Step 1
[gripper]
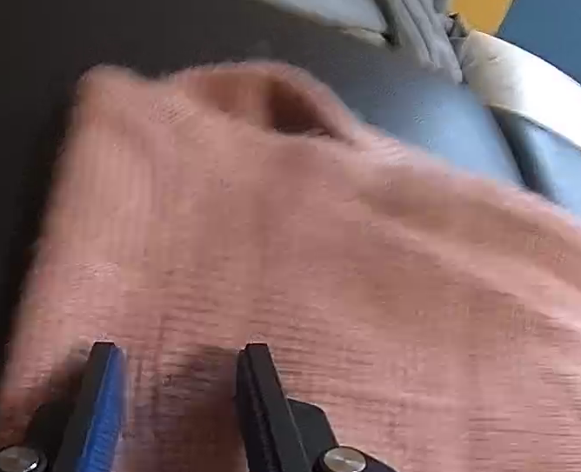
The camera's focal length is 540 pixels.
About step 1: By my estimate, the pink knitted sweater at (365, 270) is 6.2 inches from the camera.
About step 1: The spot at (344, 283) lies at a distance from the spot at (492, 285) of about 2.2 inches.
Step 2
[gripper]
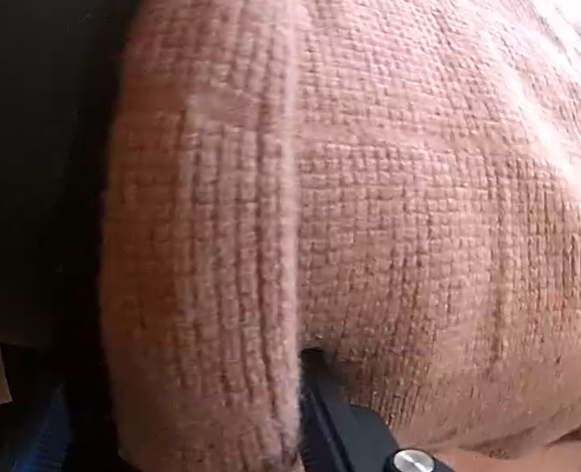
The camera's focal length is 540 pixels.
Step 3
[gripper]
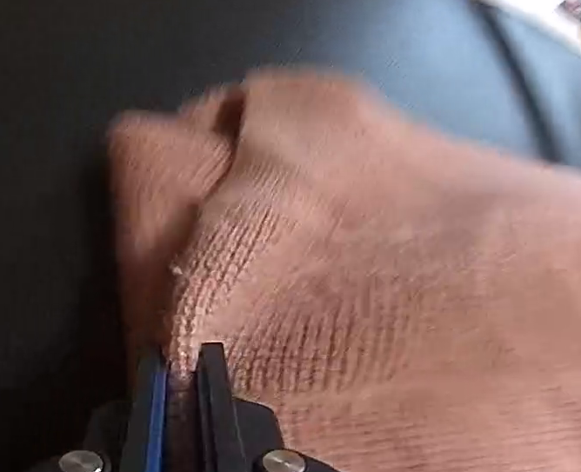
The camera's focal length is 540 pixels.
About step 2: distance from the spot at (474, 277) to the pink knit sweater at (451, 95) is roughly 1.7 inches
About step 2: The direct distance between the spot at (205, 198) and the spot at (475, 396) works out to 3.2 inches.
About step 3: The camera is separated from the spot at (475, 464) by 5.1 inches.
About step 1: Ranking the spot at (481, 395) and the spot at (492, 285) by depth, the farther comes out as the spot at (492, 285).
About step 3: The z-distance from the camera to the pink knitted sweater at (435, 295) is 5.9 inches.
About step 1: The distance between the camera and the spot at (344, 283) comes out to 6.0 inches.
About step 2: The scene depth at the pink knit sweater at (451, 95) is 4.8 inches.
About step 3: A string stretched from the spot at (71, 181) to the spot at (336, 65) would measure 5.7 inches.
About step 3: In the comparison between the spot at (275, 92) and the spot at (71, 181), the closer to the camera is the spot at (71, 181).
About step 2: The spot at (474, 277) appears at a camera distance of 4.4 inches.
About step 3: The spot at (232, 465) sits 2.9 inches from the camera.
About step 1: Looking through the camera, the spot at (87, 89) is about 6.4 inches away.
